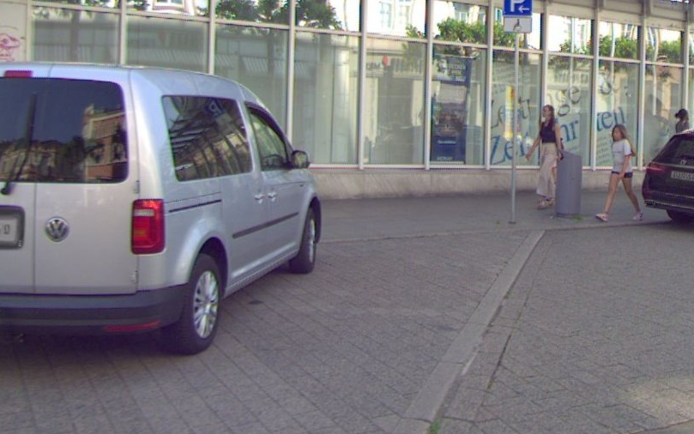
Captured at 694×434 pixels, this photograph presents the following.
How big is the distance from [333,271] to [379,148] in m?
8.30

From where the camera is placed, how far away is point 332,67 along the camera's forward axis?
15.7 metres

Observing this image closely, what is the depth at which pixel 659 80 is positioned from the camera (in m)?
18.3

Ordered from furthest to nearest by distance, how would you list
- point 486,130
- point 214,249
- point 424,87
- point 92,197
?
point 486,130
point 424,87
point 214,249
point 92,197

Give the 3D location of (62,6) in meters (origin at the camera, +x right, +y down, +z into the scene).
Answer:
(-4.67, -3.39, 14.71)

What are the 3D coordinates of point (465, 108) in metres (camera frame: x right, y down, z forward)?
(2.33, -2.03, 16.36)

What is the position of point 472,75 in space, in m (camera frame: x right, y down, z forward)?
(2.39, -2.59, 15.89)

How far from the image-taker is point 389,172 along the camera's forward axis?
14856 mm

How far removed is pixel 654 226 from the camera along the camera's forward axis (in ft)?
37.2

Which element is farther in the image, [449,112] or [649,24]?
[649,24]

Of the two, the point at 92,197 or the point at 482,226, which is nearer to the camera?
the point at 92,197

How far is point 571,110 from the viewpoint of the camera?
56.9ft

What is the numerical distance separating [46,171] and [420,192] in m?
10.3

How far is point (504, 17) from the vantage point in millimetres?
11674

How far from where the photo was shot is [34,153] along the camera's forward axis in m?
5.27

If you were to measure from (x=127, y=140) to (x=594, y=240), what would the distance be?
6665 mm

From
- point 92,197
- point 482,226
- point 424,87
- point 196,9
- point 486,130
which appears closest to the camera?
point 92,197

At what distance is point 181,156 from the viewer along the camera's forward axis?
5.13m

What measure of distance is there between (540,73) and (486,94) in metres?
1.28

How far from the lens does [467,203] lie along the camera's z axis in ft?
43.5

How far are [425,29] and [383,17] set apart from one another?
4.20 feet

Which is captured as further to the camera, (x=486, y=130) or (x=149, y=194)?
(x=486, y=130)

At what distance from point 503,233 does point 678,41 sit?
9609mm
